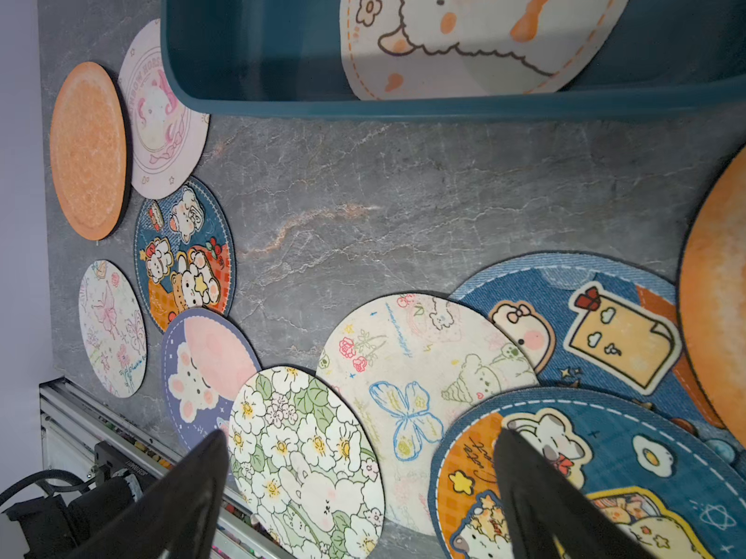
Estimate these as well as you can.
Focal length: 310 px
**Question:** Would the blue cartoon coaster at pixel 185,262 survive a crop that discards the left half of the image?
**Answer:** no

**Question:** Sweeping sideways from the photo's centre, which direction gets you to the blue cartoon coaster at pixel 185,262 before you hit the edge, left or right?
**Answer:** left

